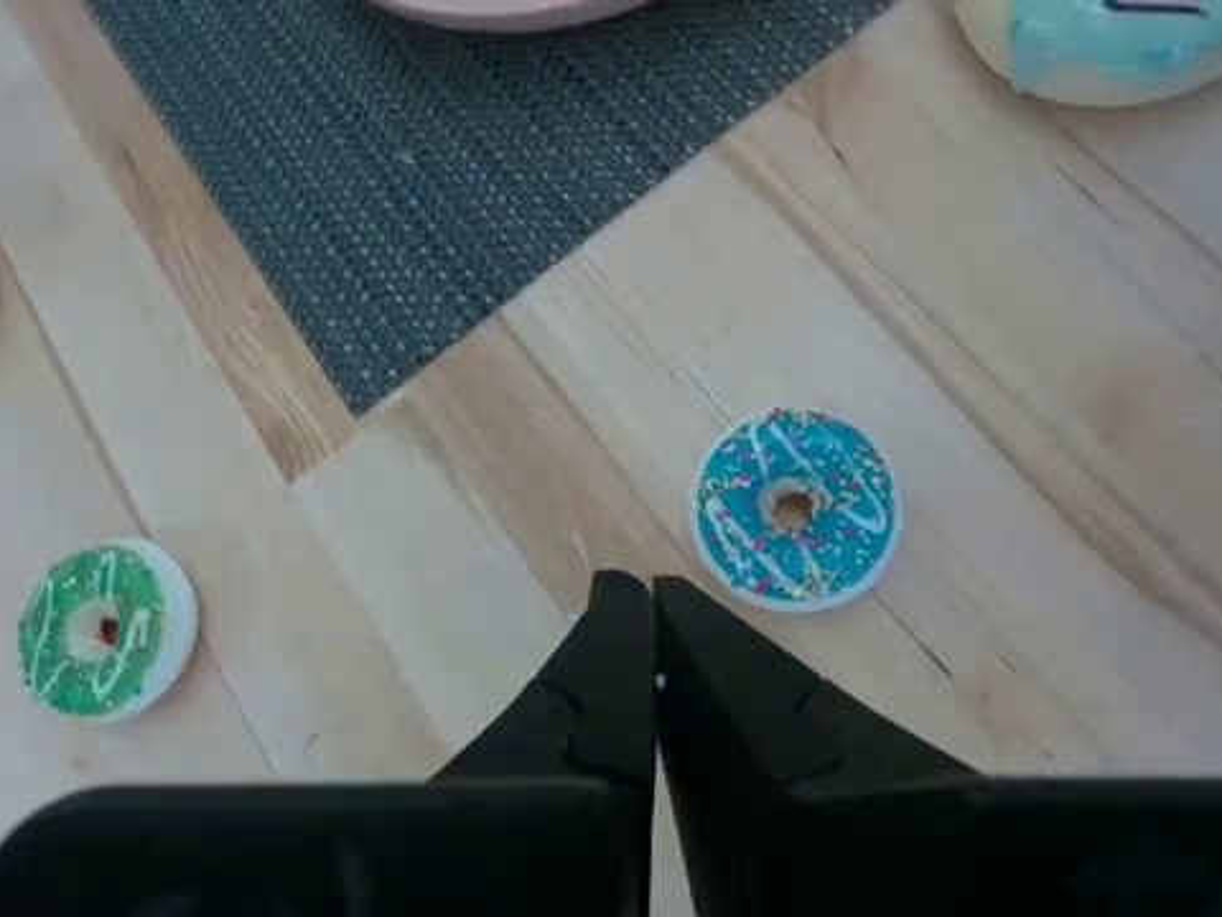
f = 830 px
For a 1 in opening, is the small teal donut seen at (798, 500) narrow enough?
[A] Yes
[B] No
[B] No

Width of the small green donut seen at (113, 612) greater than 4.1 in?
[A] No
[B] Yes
[A] No

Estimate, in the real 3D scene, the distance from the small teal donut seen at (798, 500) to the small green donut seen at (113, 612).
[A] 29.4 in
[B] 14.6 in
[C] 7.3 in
[C] 7.3 in

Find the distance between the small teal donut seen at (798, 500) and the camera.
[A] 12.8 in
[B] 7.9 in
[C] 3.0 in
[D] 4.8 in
[B] 7.9 in

